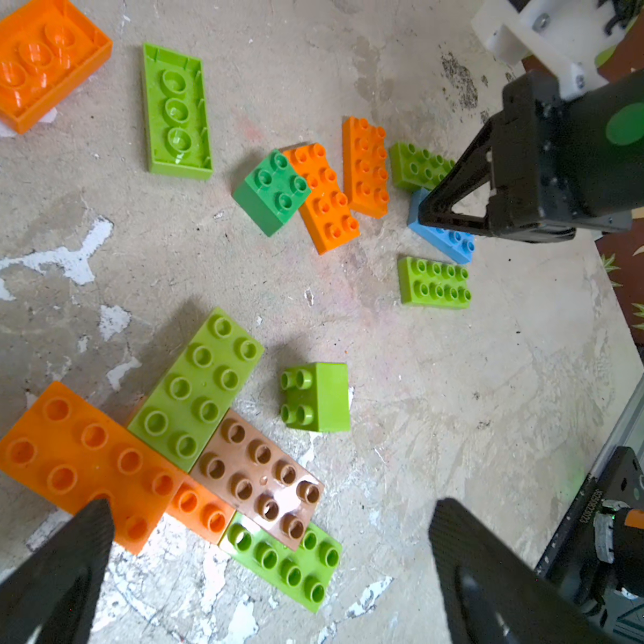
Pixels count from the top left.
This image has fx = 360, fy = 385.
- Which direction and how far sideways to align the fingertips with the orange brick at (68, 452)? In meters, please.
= 0.077 to the left
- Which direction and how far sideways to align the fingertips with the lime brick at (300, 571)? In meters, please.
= 0.011 to the right
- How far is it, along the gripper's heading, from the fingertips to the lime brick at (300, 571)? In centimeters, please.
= 4.1
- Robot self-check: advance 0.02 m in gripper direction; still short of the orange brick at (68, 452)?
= yep
